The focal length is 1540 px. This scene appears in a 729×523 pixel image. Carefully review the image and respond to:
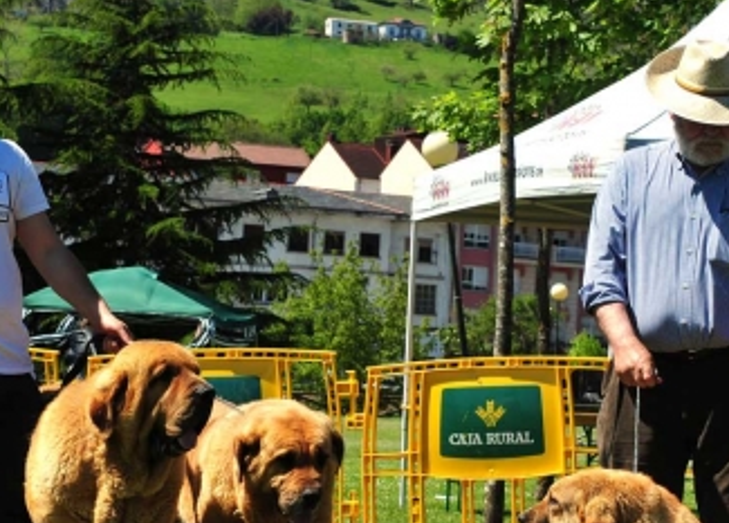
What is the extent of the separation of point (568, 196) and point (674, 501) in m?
7.40

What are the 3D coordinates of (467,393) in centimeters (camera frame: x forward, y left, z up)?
(928, -62, -80)

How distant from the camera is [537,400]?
924 cm

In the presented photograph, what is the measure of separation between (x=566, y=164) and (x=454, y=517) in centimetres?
350

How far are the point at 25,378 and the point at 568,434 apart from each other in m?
4.13

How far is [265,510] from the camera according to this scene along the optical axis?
5.77 meters

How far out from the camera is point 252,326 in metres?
23.4

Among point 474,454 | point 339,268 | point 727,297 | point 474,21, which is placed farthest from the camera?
point 339,268

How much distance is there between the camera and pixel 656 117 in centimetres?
1193

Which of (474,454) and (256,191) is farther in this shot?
(256,191)

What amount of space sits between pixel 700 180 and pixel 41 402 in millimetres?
2710

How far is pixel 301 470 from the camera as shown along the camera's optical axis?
5643 mm

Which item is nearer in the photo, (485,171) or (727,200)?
(727,200)

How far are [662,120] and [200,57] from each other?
2815cm

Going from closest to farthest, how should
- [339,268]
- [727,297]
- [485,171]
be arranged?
[727,297] → [485,171] → [339,268]

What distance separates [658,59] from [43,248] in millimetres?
2566

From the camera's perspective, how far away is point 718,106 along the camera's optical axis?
222 inches

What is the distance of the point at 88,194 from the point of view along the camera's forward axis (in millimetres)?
38270

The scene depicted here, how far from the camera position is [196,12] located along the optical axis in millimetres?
39297

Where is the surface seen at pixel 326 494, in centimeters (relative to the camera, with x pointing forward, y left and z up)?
(579, 14, -88)

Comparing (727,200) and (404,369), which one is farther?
(404,369)

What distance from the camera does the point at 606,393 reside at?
6.05 metres

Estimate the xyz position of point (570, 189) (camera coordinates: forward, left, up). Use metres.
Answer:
(12.21, -1.63, 0.57)
